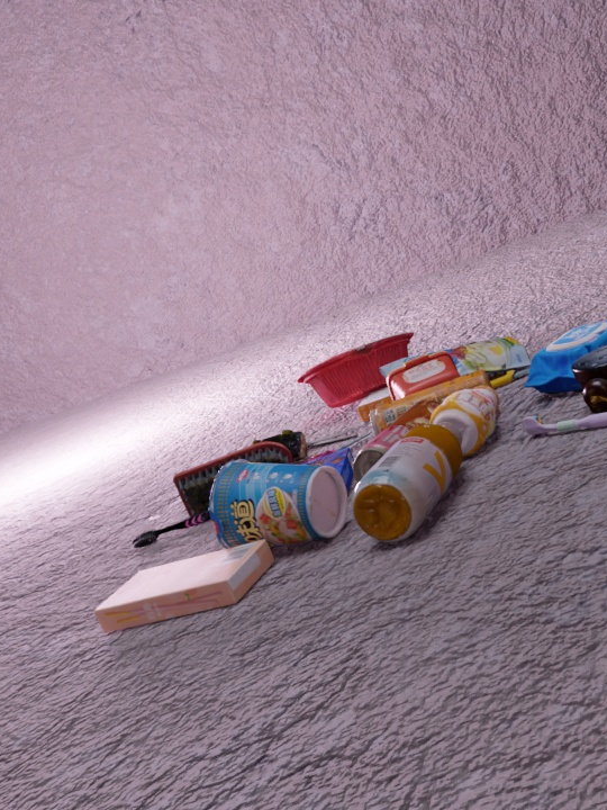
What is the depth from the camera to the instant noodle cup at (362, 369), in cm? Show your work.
Edge pixels: (310, 385), (413, 333)
Physical size parallel to the image plane ≈ 17.5 cm
Size in pixels = √((413 - 310)² + (385 - 333)²) = 115 px
Focal length ≈ 1030 px
Distance from the camera = focal length × physical size / size in pixels = 1030 × 17.5 / 115 = 156.7 cm
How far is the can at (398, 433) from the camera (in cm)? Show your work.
Edge pixels: (353, 475), (438, 403)
Physical size parallel to the image plane ≈ 12.0 cm
Size in pixels = √((438 - 353)² + (475 - 403)²) = 111 px
Distance from the camera = focal length × physical size / size in pixels = 1030 × 12.0 / 111 = 111.4 cm
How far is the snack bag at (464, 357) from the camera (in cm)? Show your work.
Edge pixels: (381, 367), (526, 351)
Physical size parallel to the image plane ≈ 19.8 cm
Size in pixels = √((526 - 381)² + (367 - 351)²) = 146 px
Distance from the camera = focal length × physical size / size in pixels = 1030 × 19.8 / 146 = 139.7 cm
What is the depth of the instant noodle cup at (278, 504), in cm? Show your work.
Edge pixels: (208, 506), (348, 500)
Physical size parallel to the image plane ≈ 13.9 cm
Size in pixels = √((348 - 208)² + (506 - 500)²) = 140 px
Distance from the camera = focal length × physical size / size in pixels = 1030 × 13.9 / 140 = 102.3 cm
